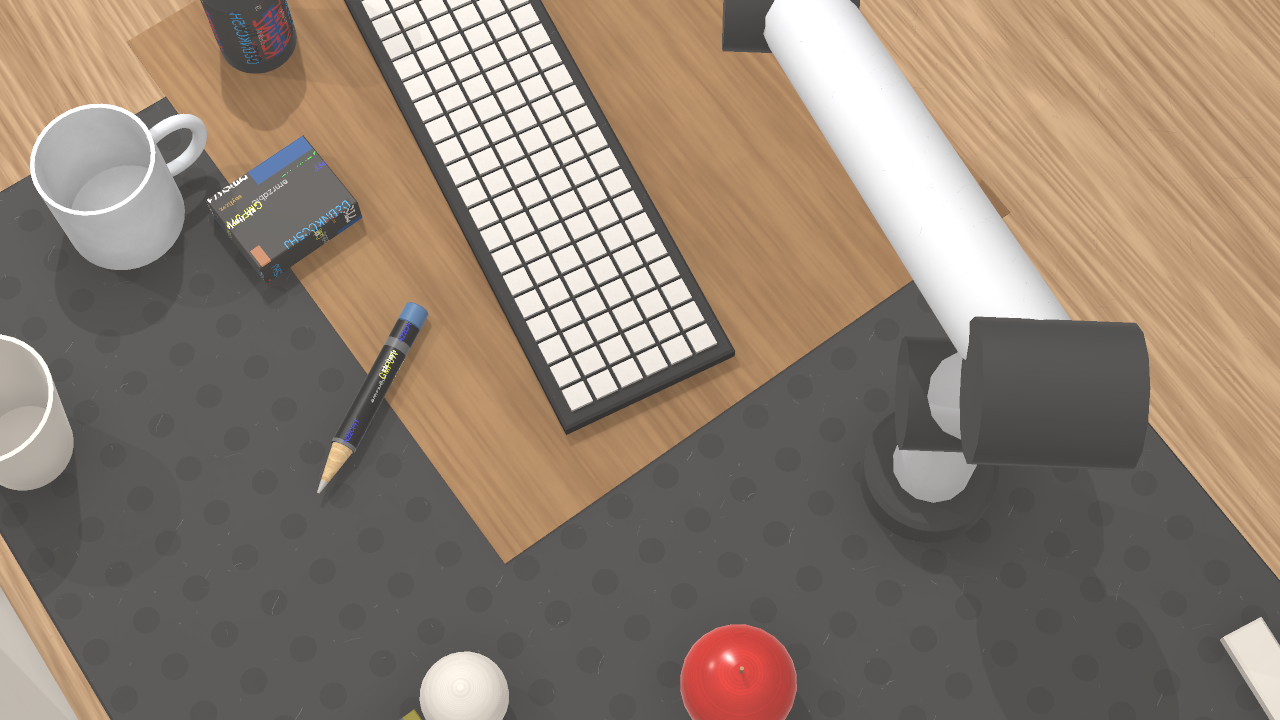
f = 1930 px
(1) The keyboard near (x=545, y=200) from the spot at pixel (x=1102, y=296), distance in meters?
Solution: About 0.88 m
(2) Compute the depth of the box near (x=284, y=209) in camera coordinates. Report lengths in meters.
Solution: About 1.35 m
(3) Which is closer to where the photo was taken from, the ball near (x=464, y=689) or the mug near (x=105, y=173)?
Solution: The ball
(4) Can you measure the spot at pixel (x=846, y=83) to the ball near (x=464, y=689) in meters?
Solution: About 0.46 m
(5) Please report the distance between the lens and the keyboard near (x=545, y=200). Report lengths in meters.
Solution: About 1.37 m
